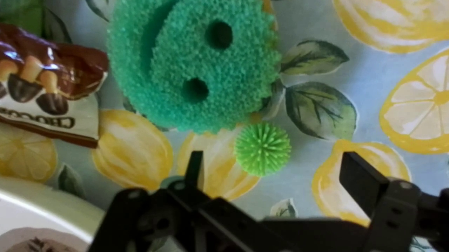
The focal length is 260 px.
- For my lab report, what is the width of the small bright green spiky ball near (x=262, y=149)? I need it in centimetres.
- 3.8 centimetres
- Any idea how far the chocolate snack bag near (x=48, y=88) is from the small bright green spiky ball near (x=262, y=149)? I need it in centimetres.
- 15.1 centimetres
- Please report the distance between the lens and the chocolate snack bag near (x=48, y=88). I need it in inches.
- 6.9 inches
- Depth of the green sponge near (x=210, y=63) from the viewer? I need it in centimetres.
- 14.2 centimetres
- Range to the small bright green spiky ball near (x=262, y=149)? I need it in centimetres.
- 17.0 centimetres
